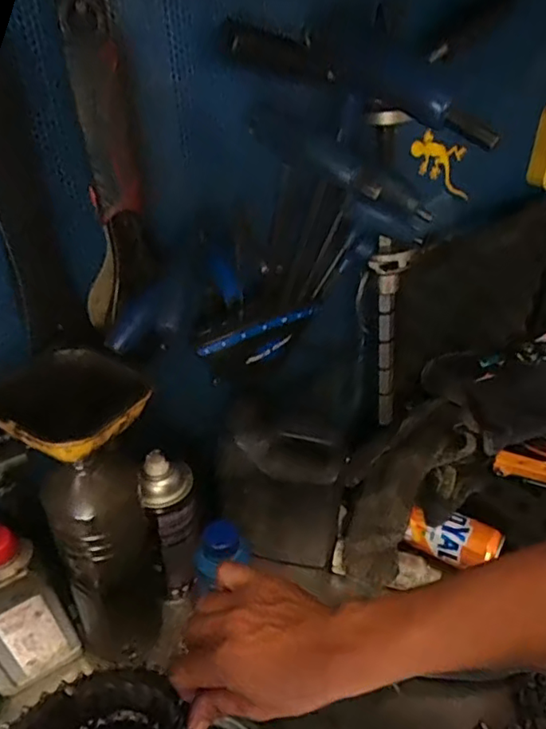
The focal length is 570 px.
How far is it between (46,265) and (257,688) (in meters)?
0.342

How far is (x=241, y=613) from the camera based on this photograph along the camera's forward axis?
405 mm

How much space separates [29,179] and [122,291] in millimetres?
99

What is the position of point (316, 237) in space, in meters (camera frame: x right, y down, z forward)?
(0.038, -0.111, 0.507)

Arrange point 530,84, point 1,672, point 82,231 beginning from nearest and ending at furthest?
1. point 82,231
2. point 1,672
3. point 530,84

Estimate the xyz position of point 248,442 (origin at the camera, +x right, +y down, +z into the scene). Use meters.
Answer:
(-0.024, 0.078, 0.566)

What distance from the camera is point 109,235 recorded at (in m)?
0.429

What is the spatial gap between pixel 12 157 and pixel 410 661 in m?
0.441

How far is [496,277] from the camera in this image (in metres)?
0.797

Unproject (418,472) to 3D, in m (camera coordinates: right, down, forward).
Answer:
(0.165, 0.122, 0.635)

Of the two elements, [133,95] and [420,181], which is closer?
[133,95]

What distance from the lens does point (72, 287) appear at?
0.448m

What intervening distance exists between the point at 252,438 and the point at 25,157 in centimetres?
30.7

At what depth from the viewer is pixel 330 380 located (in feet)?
2.309

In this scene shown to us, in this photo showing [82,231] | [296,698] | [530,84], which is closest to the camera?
[296,698]

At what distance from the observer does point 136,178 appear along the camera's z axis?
417mm

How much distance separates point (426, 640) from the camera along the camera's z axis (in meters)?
0.389

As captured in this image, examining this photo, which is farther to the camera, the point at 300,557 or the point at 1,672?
the point at 300,557

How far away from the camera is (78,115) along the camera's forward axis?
380 millimetres

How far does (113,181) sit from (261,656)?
1.125ft

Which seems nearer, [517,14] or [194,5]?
[194,5]

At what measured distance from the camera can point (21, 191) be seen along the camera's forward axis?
16.24 inches

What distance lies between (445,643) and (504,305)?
0.576 m
